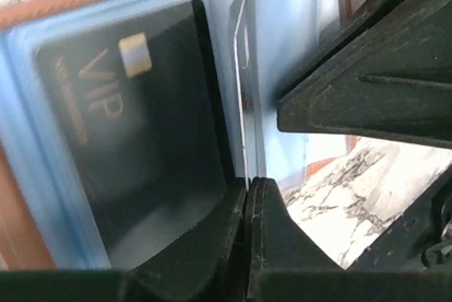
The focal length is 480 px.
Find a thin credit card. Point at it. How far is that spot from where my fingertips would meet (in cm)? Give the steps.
Where the fingertips would meet: pixel (251, 187), depth ≈ 14.9 cm
Thin credit card: pixel (129, 79), depth ≈ 14.0 cm
Ahead = object depth − fingertip depth = 14.0 − 14.9 = -0.9 cm
Right of the fingertips ≈ -3.6 cm
Down from the fingertips ≈ -3.3 cm
Distance = √(ahead² + right² + down²) = √((-0.9)² + (-3.6)² + (-3.3)²) = 5.0 cm
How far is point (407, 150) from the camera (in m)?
0.291
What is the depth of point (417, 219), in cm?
32.8
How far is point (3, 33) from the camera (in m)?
0.116
